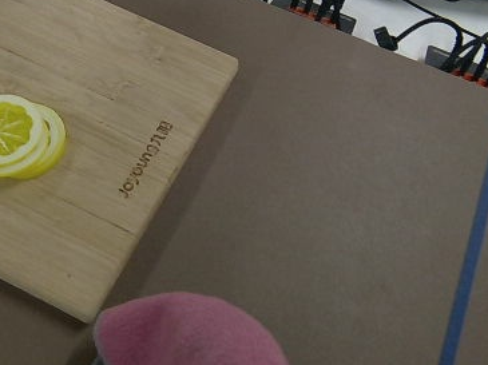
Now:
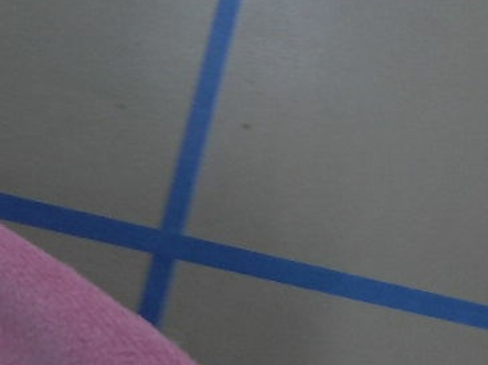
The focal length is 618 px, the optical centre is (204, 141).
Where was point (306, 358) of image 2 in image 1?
out of view
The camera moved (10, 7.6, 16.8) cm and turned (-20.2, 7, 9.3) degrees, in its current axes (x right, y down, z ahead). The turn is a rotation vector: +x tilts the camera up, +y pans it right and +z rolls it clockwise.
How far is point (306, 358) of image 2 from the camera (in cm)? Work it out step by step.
Match in image 1: out of view, so can't triangulate
Estimated depth ≈ 25.3 cm
